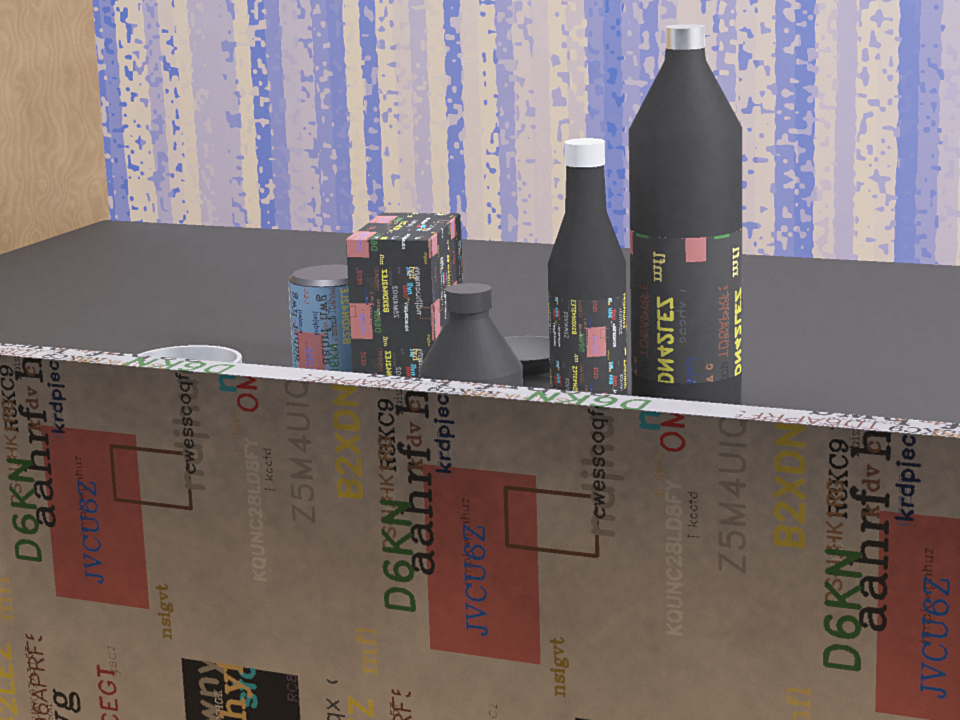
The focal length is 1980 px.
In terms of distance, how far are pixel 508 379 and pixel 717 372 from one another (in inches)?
12.48

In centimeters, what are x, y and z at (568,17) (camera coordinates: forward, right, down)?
(395.0, 17.6, -68.3)

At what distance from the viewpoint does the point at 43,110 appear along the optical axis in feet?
7.80

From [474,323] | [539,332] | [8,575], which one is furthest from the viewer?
[539,332]

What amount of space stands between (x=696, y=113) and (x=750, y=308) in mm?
479

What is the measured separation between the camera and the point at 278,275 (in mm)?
2160

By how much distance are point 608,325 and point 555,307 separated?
0.141 feet

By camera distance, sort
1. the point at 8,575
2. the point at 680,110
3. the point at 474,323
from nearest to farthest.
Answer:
1. the point at 8,575
2. the point at 474,323
3. the point at 680,110

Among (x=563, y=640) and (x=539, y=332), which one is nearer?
(x=563, y=640)

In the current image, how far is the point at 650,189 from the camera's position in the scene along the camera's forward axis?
59.65 inches

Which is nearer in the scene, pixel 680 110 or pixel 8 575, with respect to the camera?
pixel 8 575

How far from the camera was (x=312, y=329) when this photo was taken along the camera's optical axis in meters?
1.57

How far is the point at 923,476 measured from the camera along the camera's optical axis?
844 millimetres

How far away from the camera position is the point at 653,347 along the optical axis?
1.55m

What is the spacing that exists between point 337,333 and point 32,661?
0.55 meters

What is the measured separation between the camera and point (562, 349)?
1.52 meters

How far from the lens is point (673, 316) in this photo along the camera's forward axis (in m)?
1.53

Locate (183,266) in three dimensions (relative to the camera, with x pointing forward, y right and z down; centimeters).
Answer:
(222.1, -33.2, -10.5)

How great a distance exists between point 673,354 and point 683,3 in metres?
2.41

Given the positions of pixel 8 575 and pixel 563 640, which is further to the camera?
pixel 8 575

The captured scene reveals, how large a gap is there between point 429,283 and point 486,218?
8.755 ft

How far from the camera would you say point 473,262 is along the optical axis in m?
2.19

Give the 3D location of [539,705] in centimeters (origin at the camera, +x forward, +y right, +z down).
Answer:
(94.6, 2.8, 16.5)
